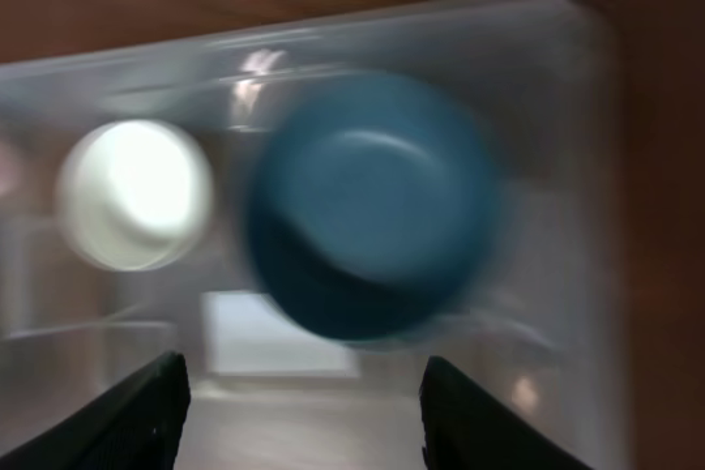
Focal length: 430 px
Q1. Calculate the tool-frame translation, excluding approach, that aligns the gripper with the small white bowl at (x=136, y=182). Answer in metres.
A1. left 0.145 m, then down 0.042 m

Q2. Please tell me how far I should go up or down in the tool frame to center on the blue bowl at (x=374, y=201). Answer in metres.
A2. down 0.039 m

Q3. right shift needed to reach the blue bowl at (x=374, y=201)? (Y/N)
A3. Y

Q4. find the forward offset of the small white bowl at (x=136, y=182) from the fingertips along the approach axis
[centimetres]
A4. 28.4 cm

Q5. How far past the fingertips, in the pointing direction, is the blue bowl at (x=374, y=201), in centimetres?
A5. 22.6 cm

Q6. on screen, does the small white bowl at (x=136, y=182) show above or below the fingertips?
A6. above

